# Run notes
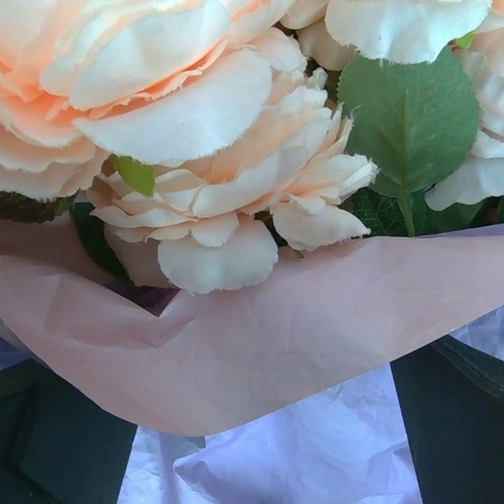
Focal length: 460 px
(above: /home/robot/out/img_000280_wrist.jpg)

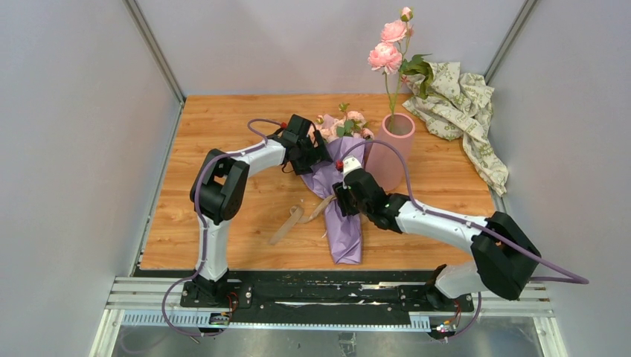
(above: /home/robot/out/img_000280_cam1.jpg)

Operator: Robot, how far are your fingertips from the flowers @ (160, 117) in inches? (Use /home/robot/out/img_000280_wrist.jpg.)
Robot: 3.5 inches
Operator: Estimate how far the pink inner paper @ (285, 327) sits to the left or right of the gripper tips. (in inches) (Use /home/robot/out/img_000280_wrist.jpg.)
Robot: right: 0.2 inches
